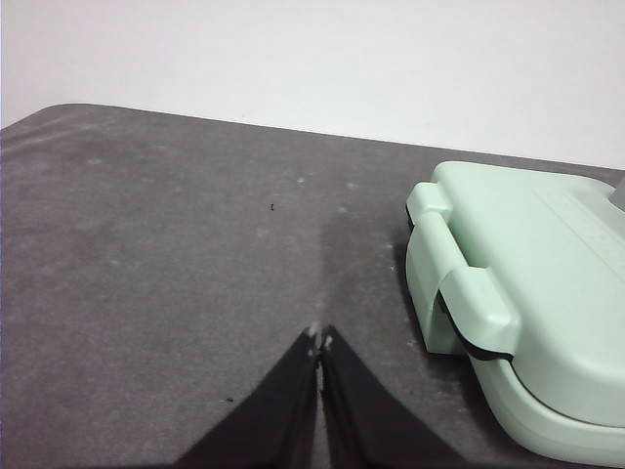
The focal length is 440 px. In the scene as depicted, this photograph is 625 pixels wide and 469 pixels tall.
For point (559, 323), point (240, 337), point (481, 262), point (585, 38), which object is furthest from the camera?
point (585, 38)

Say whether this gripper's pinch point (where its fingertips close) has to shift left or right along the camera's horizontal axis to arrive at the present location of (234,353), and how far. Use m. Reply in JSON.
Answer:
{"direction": "left", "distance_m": 0.055}

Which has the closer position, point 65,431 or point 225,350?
point 65,431

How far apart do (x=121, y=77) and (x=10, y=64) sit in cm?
16.0

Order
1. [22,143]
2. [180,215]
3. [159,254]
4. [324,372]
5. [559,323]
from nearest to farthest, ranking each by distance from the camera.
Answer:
[324,372]
[559,323]
[159,254]
[180,215]
[22,143]

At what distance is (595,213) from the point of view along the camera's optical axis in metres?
0.334

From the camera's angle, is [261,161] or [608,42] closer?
[261,161]

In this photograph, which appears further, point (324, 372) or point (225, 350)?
point (225, 350)

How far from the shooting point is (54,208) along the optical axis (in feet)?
1.332

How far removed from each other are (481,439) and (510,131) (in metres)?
0.585

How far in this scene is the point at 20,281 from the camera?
0.316m

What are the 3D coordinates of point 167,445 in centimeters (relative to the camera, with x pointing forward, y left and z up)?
(22.6, 7.7, -10.6)

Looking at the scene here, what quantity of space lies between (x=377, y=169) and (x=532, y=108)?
29.6 centimetres

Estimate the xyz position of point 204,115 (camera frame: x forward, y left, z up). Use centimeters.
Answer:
(68.3, 17.7, 18.3)

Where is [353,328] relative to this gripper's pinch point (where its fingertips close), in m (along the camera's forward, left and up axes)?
(0.196, -0.023, -0.038)

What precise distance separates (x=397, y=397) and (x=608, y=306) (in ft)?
0.412

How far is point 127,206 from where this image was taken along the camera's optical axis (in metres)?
0.427

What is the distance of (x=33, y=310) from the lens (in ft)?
0.963

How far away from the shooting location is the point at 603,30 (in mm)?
640

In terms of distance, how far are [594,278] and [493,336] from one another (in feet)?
0.245

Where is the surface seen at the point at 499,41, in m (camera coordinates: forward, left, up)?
(0.646, -0.260, 0.281)

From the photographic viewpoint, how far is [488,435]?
0.837ft

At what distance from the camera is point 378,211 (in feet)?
1.599

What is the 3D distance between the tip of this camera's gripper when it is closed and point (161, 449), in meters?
0.150

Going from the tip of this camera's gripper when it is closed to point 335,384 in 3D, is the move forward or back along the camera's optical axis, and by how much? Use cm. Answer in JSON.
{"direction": "back", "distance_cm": 3.4}

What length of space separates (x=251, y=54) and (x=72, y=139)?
267 millimetres

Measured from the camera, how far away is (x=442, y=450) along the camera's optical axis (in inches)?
2.68
